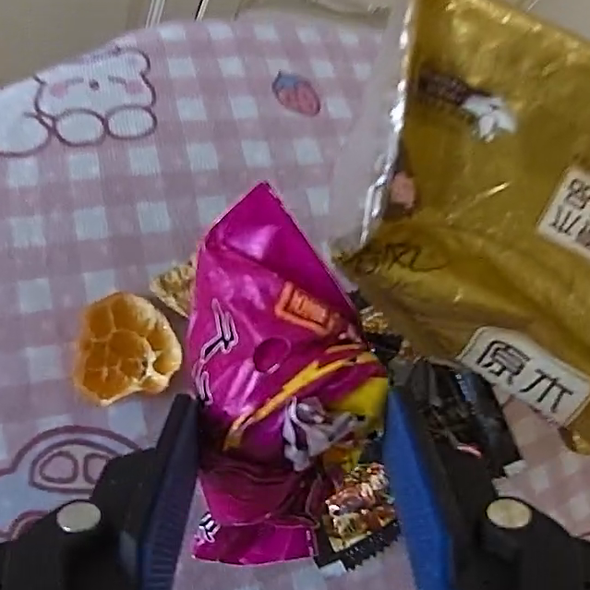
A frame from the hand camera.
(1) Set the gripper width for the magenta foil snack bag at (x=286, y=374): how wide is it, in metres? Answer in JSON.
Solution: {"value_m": 0.040}
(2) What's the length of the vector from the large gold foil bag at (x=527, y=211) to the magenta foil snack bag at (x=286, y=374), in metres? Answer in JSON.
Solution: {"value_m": 0.070}
